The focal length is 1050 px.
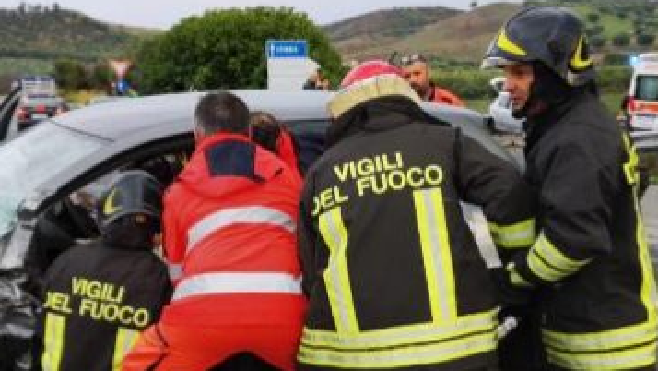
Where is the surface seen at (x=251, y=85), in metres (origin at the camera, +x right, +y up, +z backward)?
(-1.16, 1.48, -15.79)

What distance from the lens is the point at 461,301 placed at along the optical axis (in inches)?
131

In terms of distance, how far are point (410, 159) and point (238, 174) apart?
75cm

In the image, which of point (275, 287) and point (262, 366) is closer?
point (275, 287)

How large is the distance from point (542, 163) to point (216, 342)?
127 cm

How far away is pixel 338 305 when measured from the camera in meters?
3.40

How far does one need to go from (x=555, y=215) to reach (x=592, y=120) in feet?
1.13

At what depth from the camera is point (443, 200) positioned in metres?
3.37

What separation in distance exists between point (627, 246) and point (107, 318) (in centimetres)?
193

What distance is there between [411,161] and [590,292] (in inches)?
28.2

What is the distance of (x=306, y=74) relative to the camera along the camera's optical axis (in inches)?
401

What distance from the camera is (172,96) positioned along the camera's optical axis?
5208 mm

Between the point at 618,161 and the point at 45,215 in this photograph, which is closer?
the point at 618,161

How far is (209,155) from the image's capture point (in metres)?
3.89

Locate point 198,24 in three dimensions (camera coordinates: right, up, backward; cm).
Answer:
(-215, 262, -1744)

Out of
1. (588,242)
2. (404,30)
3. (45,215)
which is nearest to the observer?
(588,242)

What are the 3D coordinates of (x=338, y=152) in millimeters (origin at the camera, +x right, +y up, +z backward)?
(30, 108, -3504)

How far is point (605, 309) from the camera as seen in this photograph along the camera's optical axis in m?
3.35

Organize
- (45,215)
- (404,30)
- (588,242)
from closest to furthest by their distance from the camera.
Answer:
(588,242) < (45,215) < (404,30)

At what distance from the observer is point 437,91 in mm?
7104

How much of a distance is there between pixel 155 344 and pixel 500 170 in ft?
4.44

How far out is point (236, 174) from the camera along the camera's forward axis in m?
3.85

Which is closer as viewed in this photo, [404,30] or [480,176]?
[480,176]
